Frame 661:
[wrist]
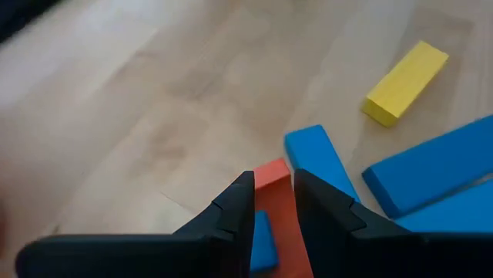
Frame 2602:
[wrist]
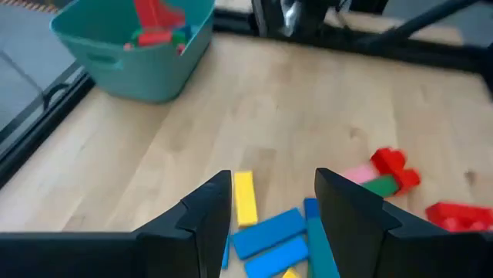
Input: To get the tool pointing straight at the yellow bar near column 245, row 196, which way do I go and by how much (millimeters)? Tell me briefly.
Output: You'd go 15 millimeters left and 121 millimeters down.
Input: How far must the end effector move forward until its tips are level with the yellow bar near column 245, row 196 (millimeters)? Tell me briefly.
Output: 182 millimeters.
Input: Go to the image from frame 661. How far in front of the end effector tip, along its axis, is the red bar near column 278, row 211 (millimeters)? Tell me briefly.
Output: The red bar near column 278, row 211 is 8 millimeters ahead.
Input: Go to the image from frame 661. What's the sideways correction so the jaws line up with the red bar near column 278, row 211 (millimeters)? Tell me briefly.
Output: Probably 5 millimeters right.
